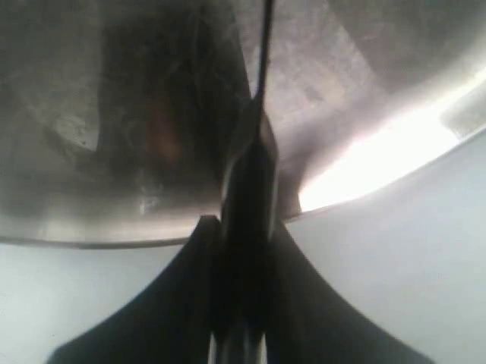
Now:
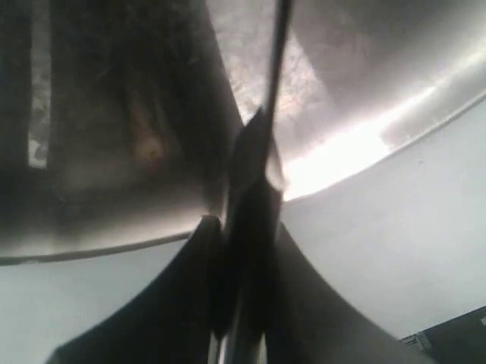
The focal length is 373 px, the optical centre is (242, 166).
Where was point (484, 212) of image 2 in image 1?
out of view
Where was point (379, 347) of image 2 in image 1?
on the gripper
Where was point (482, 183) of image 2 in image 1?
out of view
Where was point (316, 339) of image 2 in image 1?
on the gripper
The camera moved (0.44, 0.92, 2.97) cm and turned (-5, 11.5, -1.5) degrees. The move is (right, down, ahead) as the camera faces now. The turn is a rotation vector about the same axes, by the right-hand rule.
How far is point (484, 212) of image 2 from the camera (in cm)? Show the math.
In image 1: out of view, so can't triangulate
Depth: about 19.9 cm
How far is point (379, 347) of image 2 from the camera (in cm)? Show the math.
In image 1: it moves with the camera, so can't triangulate
Depth: about 5.8 cm
